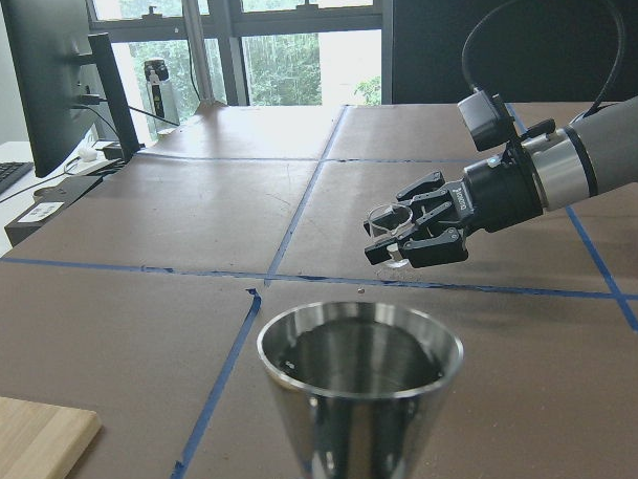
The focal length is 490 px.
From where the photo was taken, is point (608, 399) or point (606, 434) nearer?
point (606, 434)

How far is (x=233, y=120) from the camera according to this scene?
1.228 meters

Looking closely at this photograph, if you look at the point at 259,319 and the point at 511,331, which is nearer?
the point at 511,331

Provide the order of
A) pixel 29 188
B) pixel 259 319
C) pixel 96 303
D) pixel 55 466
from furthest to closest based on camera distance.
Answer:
pixel 29 188 → pixel 96 303 → pixel 259 319 → pixel 55 466

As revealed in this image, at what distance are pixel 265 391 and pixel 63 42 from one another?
2.774 ft

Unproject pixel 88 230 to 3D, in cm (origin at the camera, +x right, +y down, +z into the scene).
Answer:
(-35.6, -1.5, 75.0)

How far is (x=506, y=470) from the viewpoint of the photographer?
14.44 inches

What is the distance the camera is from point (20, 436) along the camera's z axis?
1.294ft

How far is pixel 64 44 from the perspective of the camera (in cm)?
94.1

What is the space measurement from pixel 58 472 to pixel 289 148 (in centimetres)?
76.5

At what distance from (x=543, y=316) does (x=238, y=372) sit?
1.056 ft

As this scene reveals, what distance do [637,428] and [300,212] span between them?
0.509 m

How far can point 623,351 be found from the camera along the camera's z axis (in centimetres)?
46.5

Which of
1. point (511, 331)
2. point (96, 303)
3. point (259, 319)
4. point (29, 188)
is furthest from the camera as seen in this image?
point (29, 188)

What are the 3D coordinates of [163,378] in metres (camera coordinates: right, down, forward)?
(-0.150, 0.135, 0.468)

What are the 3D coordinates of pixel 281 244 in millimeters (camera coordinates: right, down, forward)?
(-53, 7, 680)

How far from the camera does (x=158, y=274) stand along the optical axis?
0.630 m

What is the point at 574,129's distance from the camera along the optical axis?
0.448 m

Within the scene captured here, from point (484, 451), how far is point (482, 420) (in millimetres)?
29

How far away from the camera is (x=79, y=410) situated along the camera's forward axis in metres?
0.417

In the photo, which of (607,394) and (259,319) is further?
(259,319)

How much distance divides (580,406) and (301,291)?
0.305m

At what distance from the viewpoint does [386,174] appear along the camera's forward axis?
2.861 ft
